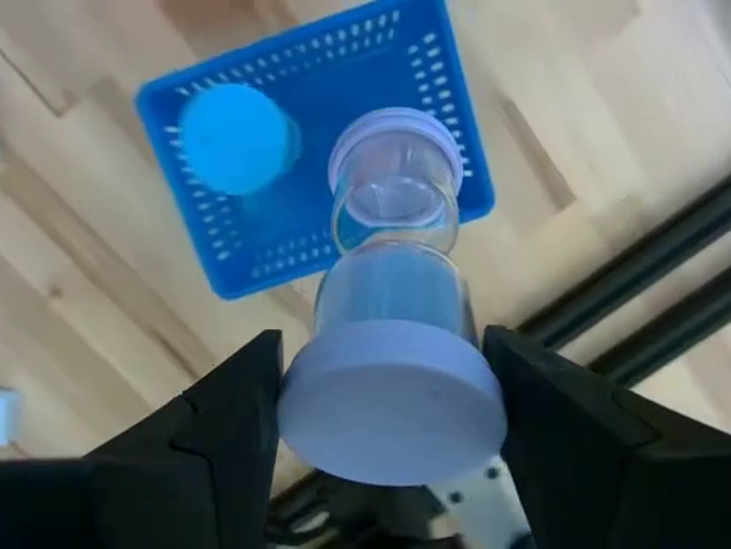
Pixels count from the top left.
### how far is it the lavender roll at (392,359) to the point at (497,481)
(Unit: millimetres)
297 millimetres.

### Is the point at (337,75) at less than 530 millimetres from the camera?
Yes.

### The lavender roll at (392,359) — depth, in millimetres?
84 millimetres.

